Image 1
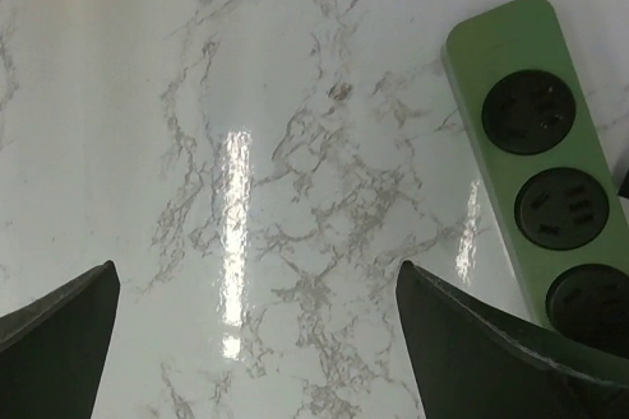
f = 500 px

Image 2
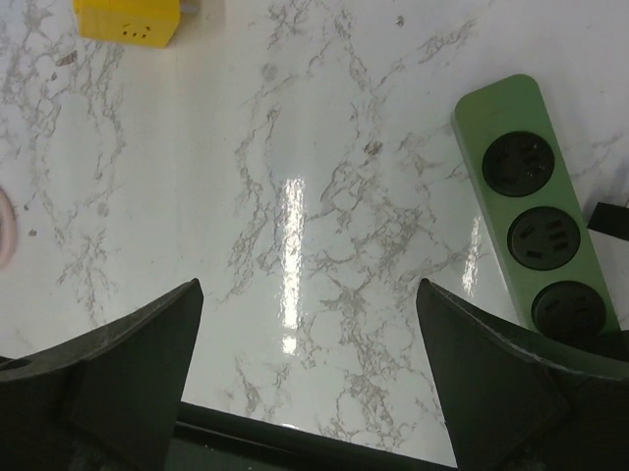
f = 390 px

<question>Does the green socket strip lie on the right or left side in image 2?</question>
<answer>right</answer>
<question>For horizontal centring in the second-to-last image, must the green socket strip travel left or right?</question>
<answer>left</answer>
